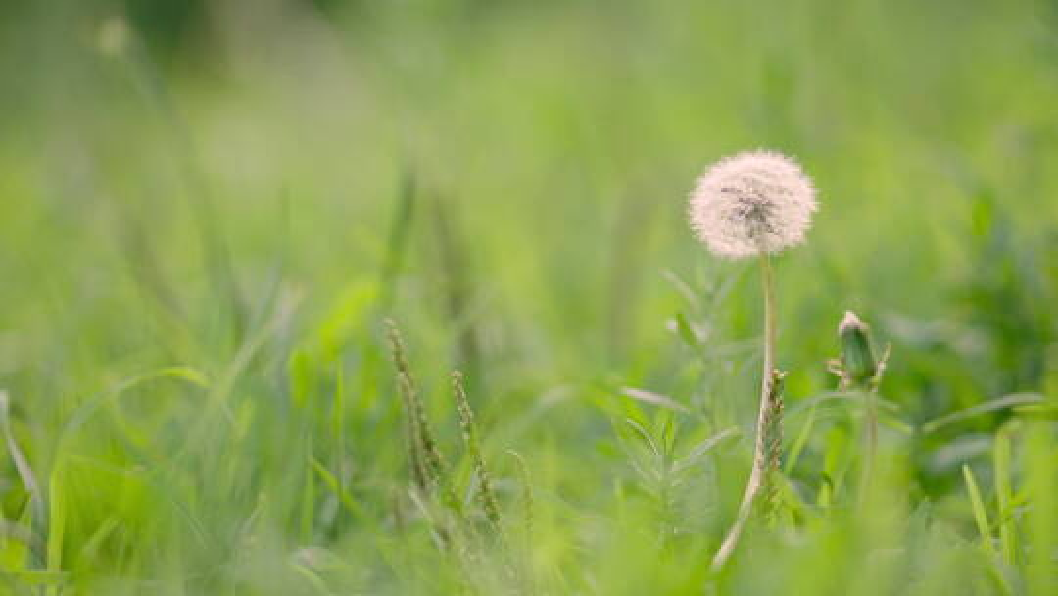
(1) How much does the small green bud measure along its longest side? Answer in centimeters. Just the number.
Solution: 2.4
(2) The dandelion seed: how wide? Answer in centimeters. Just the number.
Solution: 4.3
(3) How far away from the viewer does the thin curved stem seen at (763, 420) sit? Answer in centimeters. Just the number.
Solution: 45.2
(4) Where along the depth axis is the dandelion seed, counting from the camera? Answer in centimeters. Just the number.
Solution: 47.4
